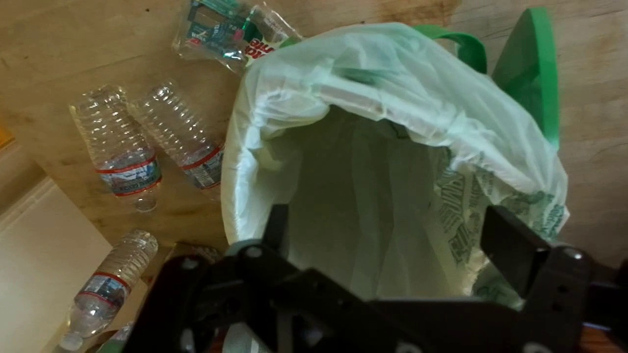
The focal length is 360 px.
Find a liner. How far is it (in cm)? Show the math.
Position in the image: (422, 101)
Endpoints: (235, 101), (559, 231)
Apparent size = √((559 - 235)² + (231 - 101)²) = 349 px
Real size ≈ 19.1 cm
Depth = focal length × real size / apparent size = 360 × 19.1 / 349 = 19.7 cm
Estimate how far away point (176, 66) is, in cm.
42.8
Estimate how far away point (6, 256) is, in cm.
155.7
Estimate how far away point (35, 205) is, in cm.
168.3
